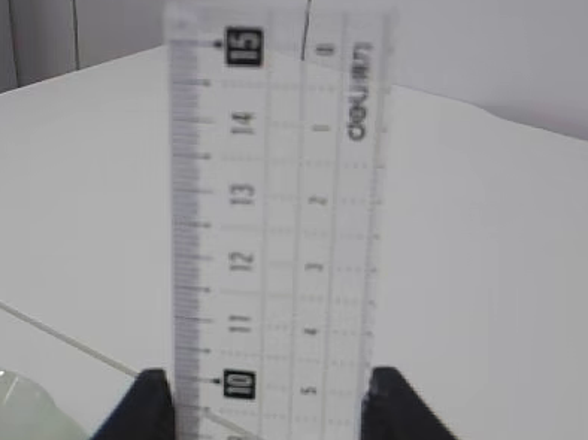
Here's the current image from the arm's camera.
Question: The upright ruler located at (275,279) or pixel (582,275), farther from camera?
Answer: Pixel (582,275)

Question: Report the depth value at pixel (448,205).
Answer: 62.8 centimeters

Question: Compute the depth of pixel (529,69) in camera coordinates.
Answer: 82.6 centimeters

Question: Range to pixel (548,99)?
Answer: 82.6 centimeters

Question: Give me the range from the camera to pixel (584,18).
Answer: 77.9 centimeters

